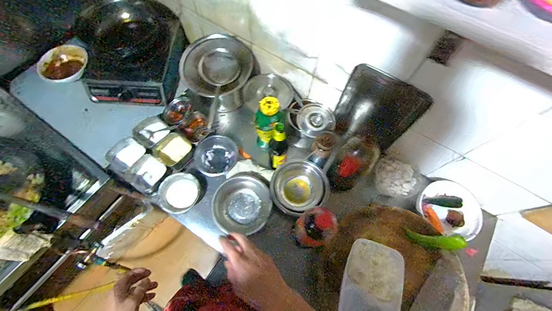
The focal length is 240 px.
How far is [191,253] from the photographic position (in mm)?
1528

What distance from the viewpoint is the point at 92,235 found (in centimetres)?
127.1

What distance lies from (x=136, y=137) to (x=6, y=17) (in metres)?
0.51

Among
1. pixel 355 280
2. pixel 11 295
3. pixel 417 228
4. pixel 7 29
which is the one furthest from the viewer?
pixel 11 295

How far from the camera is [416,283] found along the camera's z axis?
640 mm

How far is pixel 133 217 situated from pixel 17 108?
735 mm

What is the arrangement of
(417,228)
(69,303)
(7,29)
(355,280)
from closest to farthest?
(355,280) < (417,228) < (7,29) < (69,303)

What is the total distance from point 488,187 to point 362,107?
593mm

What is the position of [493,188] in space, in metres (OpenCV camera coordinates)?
(0.827, 0.126, 0.916)

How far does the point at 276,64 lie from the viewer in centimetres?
82.2

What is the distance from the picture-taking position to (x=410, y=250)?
0.67 meters

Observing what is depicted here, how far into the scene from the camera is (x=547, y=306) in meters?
0.89

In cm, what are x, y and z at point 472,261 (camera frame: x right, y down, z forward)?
(64.7, 34.9, 79.6)

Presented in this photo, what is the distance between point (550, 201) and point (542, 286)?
55.7 cm

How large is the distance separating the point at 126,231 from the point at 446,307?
1535 mm

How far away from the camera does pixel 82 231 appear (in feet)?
3.42

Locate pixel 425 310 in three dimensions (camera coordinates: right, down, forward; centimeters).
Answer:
(40.0, 41.4, 64.3)

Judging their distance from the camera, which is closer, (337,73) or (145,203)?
(337,73)

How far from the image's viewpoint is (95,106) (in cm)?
98.1

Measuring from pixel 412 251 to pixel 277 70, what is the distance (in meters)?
0.69

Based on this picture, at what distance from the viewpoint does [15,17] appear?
78.4 cm

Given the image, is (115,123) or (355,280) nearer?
(355,280)

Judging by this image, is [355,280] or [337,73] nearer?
[355,280]
